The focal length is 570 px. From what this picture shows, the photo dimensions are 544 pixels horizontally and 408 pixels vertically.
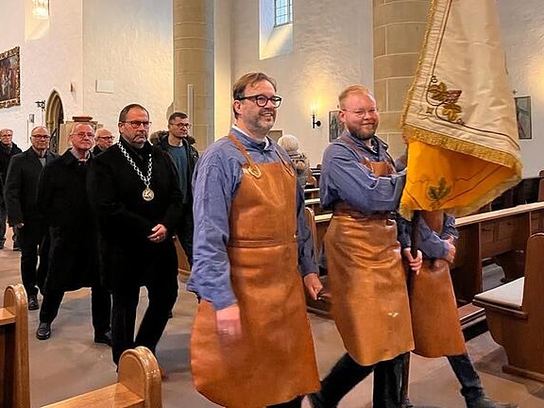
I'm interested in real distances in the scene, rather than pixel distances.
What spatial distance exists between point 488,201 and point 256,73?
1.03 meters

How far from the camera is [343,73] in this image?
1339 centimetres

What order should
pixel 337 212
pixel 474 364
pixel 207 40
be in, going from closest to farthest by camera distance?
pixel 337 212 < pixel 474 364 < pixel 207 40

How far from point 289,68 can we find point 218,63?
2.36m

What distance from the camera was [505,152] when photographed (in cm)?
197

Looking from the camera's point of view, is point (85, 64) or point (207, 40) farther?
point (85, 64)

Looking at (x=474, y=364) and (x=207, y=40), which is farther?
(x=207, y=40)

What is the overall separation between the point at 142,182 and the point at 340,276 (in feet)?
4.58

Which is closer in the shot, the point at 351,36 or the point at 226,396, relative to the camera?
the point at 226,396

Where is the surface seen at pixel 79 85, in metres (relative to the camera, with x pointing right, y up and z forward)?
(-4.65, 2.87, 13.84)

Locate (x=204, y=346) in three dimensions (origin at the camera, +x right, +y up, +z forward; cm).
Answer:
(-25, -52, 211)

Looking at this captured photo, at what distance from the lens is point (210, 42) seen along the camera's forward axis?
33.5ft

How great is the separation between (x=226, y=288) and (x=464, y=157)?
100 centimetres

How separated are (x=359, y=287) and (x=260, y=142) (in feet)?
2.49

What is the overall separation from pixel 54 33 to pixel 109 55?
2.00 m

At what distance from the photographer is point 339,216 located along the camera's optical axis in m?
2.52

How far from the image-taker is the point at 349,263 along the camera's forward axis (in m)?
2.47

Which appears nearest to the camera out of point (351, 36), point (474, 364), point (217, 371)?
point (217, 371)

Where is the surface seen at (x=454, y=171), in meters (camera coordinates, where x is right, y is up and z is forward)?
(0.68, 0.12, 2.12)

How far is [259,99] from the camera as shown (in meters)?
2.16

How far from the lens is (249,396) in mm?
2108

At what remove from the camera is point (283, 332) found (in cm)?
218

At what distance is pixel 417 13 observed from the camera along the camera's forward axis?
7.40 meters
